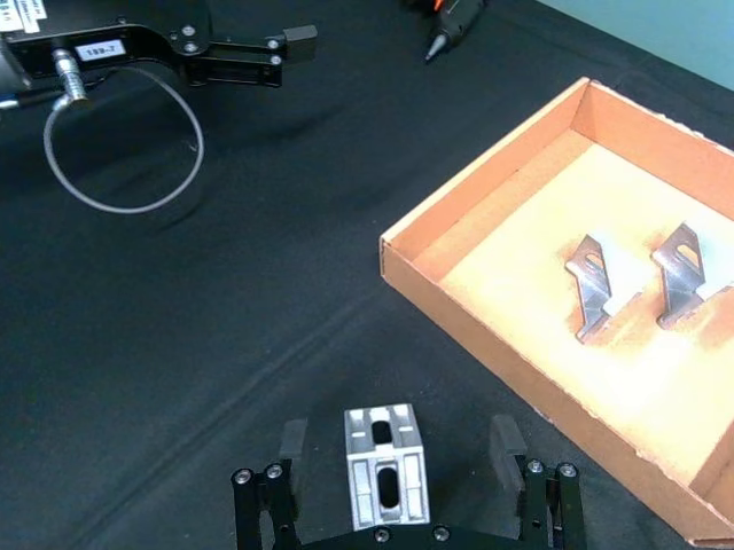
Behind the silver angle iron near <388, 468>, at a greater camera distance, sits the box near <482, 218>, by 9.8 cm.
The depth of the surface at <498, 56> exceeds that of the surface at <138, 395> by 15.2 cm.
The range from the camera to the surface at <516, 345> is 24.9 cm.
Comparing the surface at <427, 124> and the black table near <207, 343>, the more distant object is the surface at <427, 124>.
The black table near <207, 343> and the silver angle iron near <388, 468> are 12.3 cm apart.
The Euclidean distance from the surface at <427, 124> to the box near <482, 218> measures 9.9 cm.
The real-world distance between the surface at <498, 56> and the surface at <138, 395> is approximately 37.9 cm.
